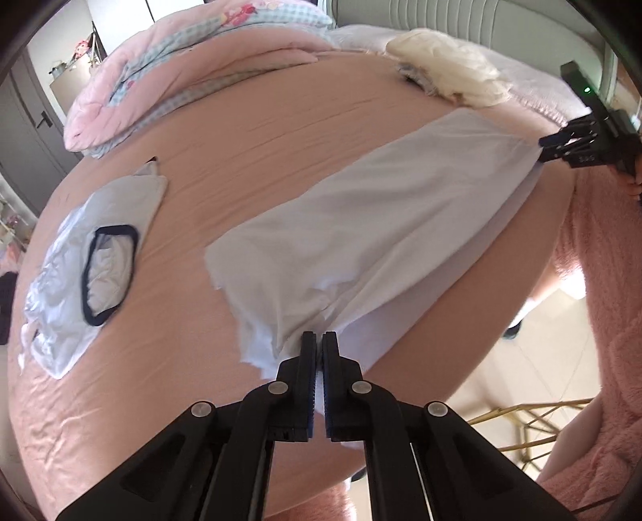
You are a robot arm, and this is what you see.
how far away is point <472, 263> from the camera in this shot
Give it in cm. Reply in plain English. 17.5 cm.
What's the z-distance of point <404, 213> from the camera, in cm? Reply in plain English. It's about 18.6 cm away.
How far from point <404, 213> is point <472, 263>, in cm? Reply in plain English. Just about 7.1 cm.
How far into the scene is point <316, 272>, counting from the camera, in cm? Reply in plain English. The depth is 16.7 cm.
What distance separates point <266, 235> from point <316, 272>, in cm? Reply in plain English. They're about 5.4 cm apart.
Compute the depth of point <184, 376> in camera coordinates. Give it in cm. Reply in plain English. Around 16.6 cm.
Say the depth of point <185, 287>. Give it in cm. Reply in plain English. I'd estimate 20.9 cm.
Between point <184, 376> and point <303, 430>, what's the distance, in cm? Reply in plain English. Estimated: 14.7 cm.
